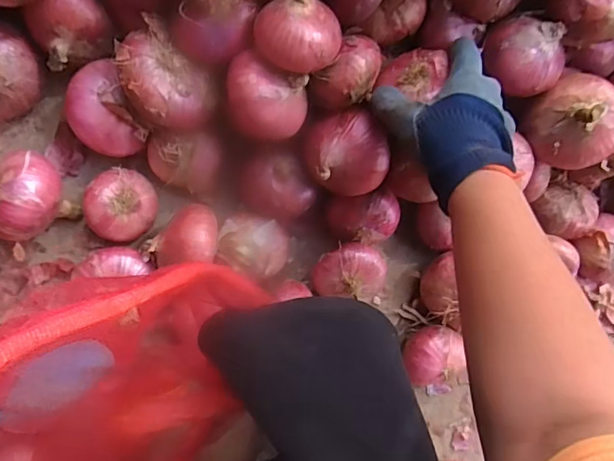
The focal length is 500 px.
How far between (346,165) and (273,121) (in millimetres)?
83

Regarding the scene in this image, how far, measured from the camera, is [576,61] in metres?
0.543

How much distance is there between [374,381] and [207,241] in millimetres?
289

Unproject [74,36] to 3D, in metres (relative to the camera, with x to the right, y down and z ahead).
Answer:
(-0.218, -0.182, 0.471)

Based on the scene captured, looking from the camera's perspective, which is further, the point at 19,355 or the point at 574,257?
the point at 574,257

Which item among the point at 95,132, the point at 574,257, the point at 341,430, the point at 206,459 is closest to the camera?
the point at 341,430

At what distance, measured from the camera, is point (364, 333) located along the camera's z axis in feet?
0.956

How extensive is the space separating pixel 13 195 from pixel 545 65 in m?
0.511

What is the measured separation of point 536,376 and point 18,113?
0.515 m

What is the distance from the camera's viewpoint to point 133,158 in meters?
0.541

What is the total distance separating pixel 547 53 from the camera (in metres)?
0.477

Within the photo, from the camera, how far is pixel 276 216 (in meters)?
0.540

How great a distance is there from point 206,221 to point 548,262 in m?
0.315

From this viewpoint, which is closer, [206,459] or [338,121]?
[206,459]

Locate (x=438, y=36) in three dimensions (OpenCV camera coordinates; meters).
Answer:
(0.130, -0.192, 0.497)

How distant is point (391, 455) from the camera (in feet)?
0.670

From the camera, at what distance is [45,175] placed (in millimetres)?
477

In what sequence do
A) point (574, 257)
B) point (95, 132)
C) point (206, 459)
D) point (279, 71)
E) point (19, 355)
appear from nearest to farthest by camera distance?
point (19, 355)
point (206, 459)
point (279, 71)
point (95, 132)
point (574, 257)

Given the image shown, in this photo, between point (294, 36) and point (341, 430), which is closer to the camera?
point (341, 430)

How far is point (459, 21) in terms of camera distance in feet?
1.600

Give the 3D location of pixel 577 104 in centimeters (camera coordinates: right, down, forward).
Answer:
(26.1, -12.1, 48.7)

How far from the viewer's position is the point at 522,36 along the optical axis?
0.474m

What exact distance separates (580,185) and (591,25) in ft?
0.609
